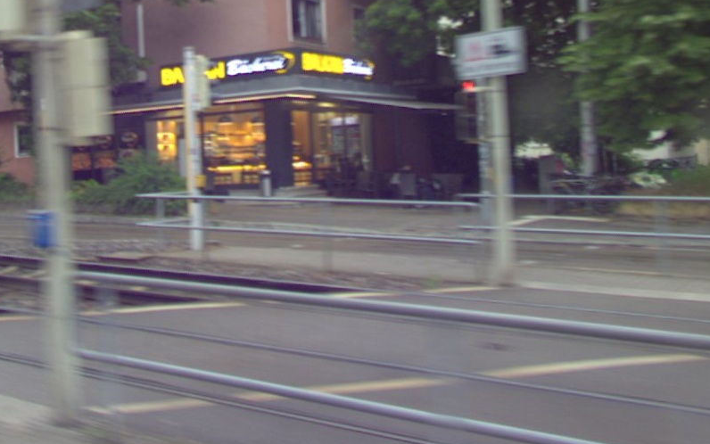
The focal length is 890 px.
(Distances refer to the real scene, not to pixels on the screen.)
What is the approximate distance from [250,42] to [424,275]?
1443 cm

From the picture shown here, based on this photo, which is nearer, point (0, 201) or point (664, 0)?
point (664, 0)

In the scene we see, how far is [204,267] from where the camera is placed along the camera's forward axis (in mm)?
12355

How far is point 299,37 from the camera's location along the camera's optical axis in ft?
91.8

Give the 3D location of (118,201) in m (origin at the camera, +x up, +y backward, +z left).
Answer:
(0.44, -21.60, 5.87)

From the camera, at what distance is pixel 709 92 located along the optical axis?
19582 mm

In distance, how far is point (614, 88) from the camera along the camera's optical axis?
19798mm

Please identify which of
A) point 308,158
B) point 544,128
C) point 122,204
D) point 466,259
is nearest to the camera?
point 466,259

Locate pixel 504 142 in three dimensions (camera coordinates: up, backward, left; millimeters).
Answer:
(2665, -31592, -4842)

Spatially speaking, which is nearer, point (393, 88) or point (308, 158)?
point (308, 158)

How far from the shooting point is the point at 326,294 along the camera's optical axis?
10.3m

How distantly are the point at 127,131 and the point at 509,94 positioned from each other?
12.9 meters

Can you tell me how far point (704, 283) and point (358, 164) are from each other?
738 inches

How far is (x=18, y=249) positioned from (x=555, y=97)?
59.6ft

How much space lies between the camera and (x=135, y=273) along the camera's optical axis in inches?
468

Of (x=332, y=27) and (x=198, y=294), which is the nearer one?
(x=198, y=294)

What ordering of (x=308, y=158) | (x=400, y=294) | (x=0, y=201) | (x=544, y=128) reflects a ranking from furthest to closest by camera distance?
(x=544, y=128) > (x=308, y=158) > (x=0, y=201) > (x=400, y=294)

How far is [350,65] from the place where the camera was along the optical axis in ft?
82.6

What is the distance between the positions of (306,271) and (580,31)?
15.0 meters

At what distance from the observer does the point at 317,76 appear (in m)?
23.2

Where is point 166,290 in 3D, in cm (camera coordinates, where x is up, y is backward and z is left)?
(-88, -1141, 244)

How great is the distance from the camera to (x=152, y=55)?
84.4 feet

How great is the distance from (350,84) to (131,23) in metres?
6.98
